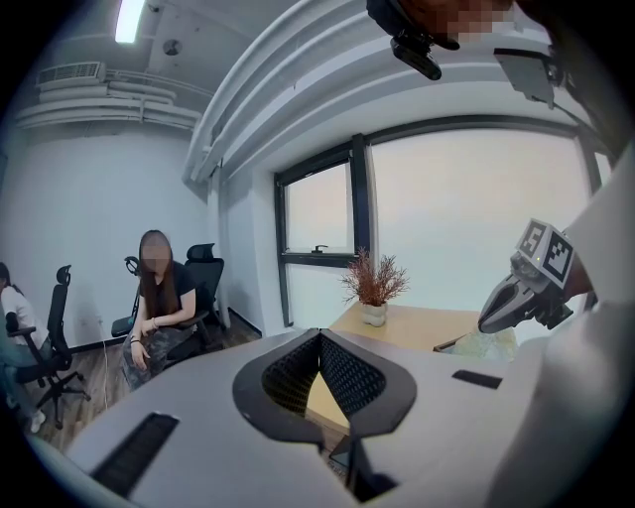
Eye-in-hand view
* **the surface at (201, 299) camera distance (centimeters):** 103
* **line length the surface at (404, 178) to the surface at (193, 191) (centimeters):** 247
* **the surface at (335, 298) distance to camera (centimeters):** 128
